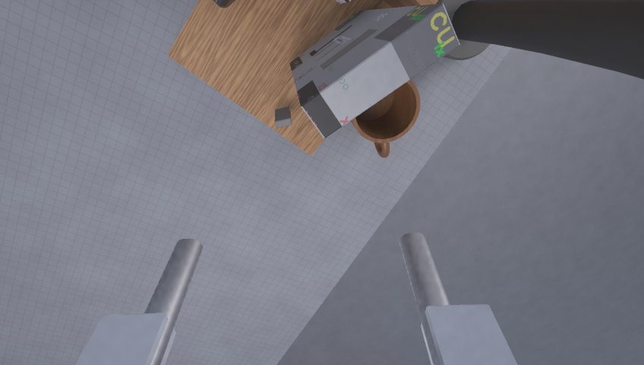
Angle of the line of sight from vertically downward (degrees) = 28
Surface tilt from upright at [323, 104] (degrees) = 90
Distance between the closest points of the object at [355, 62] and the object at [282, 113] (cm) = 3.6
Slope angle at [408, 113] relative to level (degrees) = 89
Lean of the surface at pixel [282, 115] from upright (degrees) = 0
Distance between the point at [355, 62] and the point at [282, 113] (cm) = 20.8
